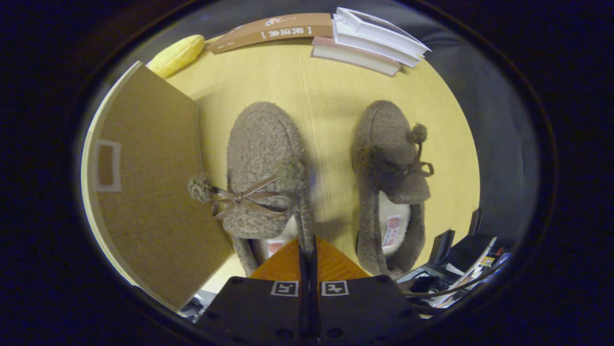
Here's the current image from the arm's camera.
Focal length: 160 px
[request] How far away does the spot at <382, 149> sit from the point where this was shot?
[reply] 14.1 cm
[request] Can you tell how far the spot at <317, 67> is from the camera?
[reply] 20.3 cm
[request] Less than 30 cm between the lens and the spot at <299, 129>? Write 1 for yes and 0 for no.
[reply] 1
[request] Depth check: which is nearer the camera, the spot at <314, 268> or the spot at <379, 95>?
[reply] The spot at <314, 268>
